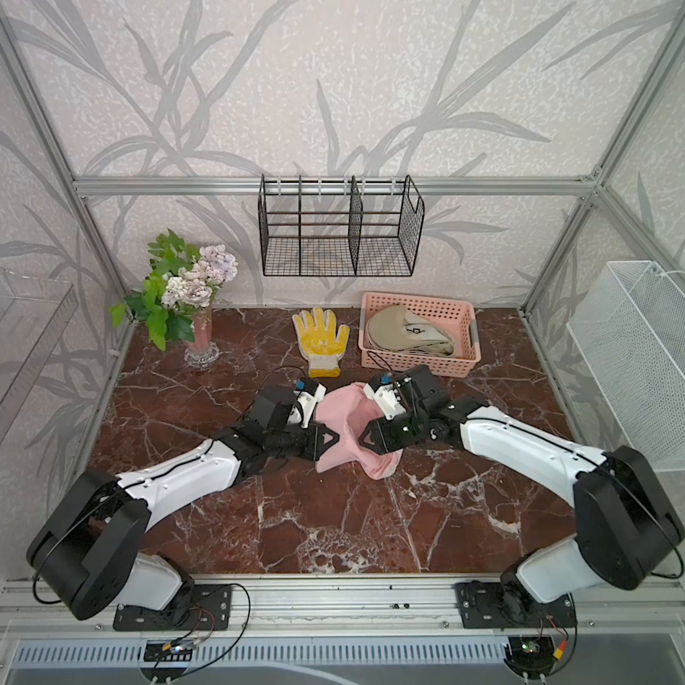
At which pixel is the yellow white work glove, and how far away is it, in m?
(319, 343), 1.139 m
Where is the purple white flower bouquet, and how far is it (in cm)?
(184, 280), 85.2 cm
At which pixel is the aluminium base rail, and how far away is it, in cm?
(409, 604), 76.1 cm
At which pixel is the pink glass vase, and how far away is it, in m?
(202, 353), 1.086 m
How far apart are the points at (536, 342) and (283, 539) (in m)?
0.877
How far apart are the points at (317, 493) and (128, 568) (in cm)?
48.8
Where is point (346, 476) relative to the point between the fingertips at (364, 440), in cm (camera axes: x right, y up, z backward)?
-3.4, -8.7, -4.2
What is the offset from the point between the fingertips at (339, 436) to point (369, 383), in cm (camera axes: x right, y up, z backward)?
5.9, 10.7, 0.9
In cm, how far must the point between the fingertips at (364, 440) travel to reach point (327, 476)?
12.3
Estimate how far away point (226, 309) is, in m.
1.242
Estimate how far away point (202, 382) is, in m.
1.068
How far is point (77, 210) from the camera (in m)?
0.982
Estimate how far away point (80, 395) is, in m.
1.029
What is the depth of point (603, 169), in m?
0.925
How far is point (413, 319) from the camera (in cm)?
116.7
